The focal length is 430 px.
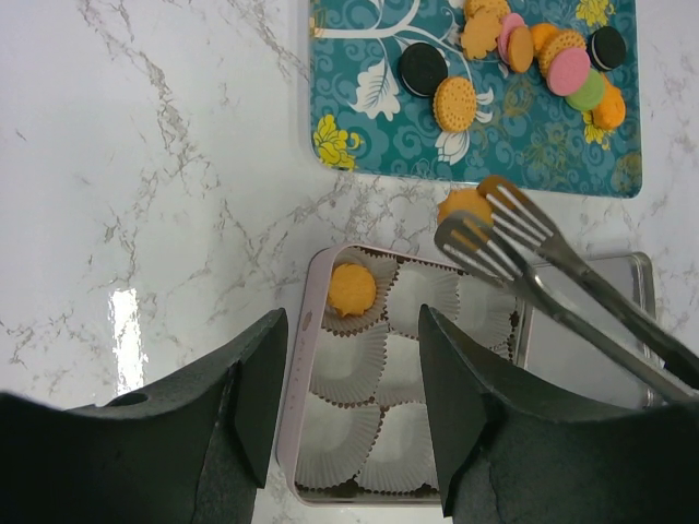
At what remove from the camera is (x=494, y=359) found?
0.317 ft

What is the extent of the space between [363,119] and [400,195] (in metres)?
0.07

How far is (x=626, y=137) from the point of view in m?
0.48

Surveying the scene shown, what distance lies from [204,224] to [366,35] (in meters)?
0.21

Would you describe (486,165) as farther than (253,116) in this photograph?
Yes

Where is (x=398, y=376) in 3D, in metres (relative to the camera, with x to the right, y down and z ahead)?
(0.036, 0.096, 0.364)

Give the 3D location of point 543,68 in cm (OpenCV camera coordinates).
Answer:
(18.7, -19.5, 42.2)

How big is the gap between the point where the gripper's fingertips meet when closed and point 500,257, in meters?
0.12

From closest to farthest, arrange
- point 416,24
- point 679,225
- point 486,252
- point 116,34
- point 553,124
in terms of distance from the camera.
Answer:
point 486,252 → point 116,34 → point 416,24 → point 553,124 → point 679,225

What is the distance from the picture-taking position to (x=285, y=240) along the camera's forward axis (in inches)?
13.42

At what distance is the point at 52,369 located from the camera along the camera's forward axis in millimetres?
282

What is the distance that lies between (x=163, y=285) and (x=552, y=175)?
14.95 inches

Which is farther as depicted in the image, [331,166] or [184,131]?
[331,166]

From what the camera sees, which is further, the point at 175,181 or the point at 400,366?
the point at 400,366

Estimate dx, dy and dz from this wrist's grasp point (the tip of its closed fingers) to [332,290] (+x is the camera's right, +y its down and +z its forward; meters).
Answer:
(-0.016, 0.002, 0.181)

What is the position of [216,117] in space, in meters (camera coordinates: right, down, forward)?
(-0.106, -0.112, 0.326)

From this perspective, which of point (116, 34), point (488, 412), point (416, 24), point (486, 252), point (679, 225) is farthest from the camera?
point (679, 225)

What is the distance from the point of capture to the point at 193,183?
1.044ft

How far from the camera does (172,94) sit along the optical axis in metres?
0.32

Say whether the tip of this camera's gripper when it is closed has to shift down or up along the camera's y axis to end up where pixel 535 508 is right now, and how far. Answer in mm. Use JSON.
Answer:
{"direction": "down", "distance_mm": 16}

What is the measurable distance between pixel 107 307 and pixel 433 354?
259 mm

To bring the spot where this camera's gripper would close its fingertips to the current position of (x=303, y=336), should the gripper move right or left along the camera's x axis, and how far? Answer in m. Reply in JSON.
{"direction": "left", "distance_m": 0.037}

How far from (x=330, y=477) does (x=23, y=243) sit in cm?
26.7

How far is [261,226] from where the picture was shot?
1.098 ft

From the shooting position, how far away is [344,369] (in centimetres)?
34.6

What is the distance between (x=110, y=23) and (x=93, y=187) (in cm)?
11.9

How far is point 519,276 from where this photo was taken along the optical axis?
233 millimetres
